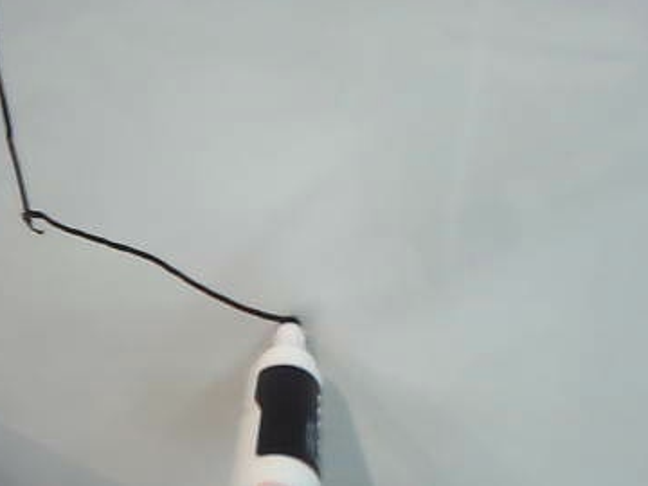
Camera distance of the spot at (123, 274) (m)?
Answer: Close to 0.210 meters.
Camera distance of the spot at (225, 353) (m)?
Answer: Close to 0.203 meters.
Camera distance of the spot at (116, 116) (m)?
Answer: Close to 0.185 meters.
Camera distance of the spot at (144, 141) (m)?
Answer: Close to 0.184 meters.
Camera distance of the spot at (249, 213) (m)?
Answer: Close to 0.177 meters.
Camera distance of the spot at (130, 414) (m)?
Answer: Close to 0.240 meters.
